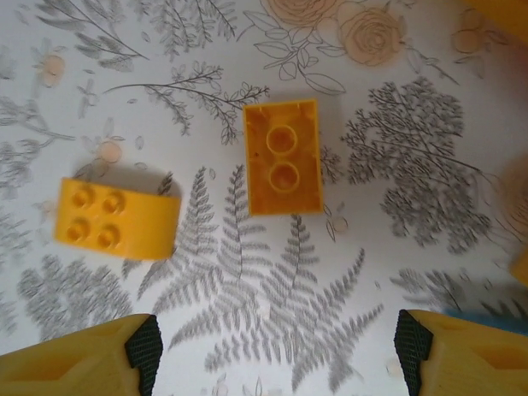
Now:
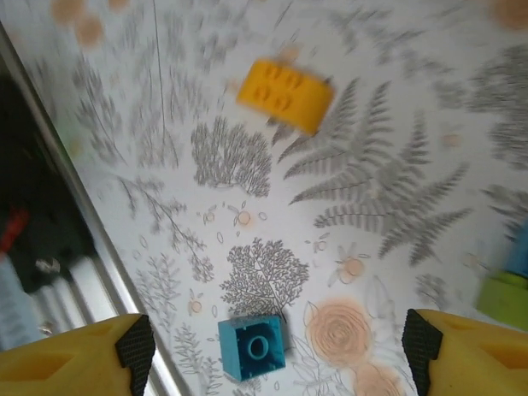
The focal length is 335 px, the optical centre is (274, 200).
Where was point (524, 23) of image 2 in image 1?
[381, 56]
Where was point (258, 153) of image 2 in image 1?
[111, 293]
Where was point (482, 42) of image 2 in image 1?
[340, 89]
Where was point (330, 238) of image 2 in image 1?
[229, 379]
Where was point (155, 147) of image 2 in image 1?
out of view
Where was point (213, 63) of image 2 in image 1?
[18, 186]
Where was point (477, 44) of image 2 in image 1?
[335, 94]
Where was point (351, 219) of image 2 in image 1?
[246, 350]
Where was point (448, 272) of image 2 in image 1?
[374, 387]
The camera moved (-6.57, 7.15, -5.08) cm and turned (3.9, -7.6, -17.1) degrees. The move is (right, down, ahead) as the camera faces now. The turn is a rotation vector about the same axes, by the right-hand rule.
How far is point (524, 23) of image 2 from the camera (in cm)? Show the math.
Match in image 1: (381, 56)
Lens distortion: small
Corrected for the turn = (381, 56) rotated by (-3.9, 7.6, 17.1) degrees = (465, 120)
Shift in y = 120 - 23 = 97 px
Pixels from centre = 120 - 200 = -80 px
Depth = (focal length · move down - pixels from centre · move ahead) / shift = (335 · 7.15 - (-80) · (-5.08)) / 97 = (2395.25 - 406.4) / 97 = 1988.85 / 97 = 20.5 cm
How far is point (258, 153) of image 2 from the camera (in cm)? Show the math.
Match in image 1: (111, 293)
Lens distortion: small
Corrected for the turn = (111, 293) rotated by (-3.9, 7.6, 17.1) degrees = (138, 268)
Shift in x = 138 - 258 = -120 px
Pixels from centre = 138 - 274 = -136 px
Depth = (focal length · move right - pixels from centre · move ahead) / shift = (335 · (-6.57) - (-136) · (-5.08)) / (-120) = (-2200.95 - 690.88) / (-120) = -2891.83 / (-120) = 24.1 cm
